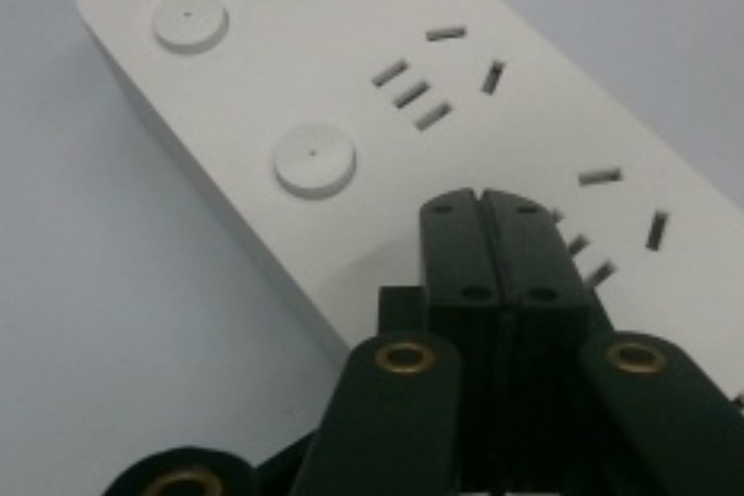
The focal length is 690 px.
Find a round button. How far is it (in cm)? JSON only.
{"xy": [189, 14], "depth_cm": 13.3}
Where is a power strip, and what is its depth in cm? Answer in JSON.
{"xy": [348, 87], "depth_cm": 12.8}
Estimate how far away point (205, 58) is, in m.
0.132
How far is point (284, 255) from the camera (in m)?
0.117
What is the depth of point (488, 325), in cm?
7.9
